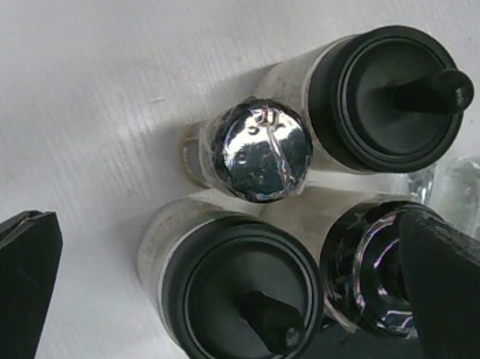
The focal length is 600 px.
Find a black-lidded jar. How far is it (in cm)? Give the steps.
Pixel: (379, 90)
Opposite edges: (344, 38), (397, 172)
Apparent size = sqrt((397 - 344)**2 + (172 - 38)**2) = 144 px
True size ~ 5.9 cm
Depth = focal length * true size / apparent size = 600 * 5.9 / 144 = 24.6 cm
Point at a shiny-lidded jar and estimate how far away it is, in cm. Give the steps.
Pixel: (342, 221)
Opposite edges: (334, 318), (348, 192)
Apparent size = sqrt((348 - 334)**2 + (318 - 192)**2) = 127 px
True size ~ 5.5 cm
Depth = focal length * true size / apparent size = 600 * 5.5 / 127 = 26.0 cm
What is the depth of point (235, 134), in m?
0.227
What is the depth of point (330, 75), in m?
0.238
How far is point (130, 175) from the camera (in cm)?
32.3
